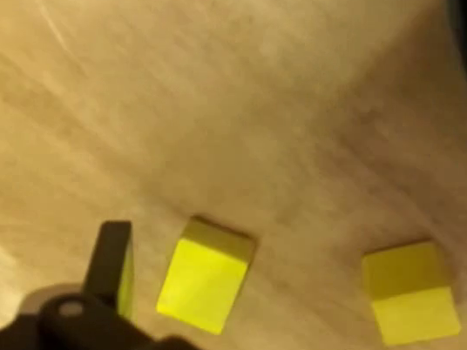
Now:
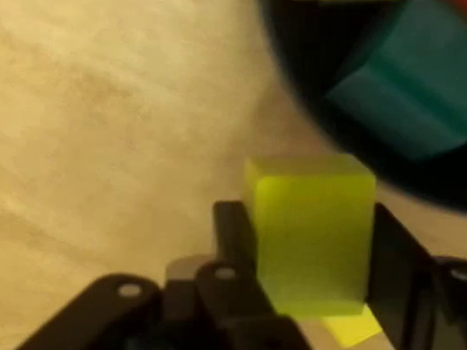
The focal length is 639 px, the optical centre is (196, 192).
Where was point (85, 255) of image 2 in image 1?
[119, 161]
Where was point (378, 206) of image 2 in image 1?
moved
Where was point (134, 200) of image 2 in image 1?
[191, 116]
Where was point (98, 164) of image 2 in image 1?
[163, 63]
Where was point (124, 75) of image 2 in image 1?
out of view
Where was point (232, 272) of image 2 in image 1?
on the gripper
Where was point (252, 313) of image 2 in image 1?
on the gripper
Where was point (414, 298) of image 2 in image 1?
on the gripper
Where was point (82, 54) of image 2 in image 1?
out of view
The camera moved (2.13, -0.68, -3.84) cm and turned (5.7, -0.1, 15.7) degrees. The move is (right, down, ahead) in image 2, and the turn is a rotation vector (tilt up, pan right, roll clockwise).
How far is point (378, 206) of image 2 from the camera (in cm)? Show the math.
In image 1: it moved, so can't triangulate
Estimated depth ≈ 16.1 cm
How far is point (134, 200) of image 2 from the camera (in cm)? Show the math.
In image 1: (191, 116)
Lens distortion: small
Corrected for the turn = (191, 116) rotated by (-5.7, 0.1, -15.7) degrees = (181, 183)
Parallax in x = 181 - 134 = 47 px
Pixels from centre = 181 - 196 = -15 px
Depth = (focal length × move right - pixels from centre × move ahead) / parallax = (639 × 2.13 - (-15) × (-3.84)) / 47 = (1361.07 - 57.6) / 47 = 1303.47 / 47 = 27.7 cm
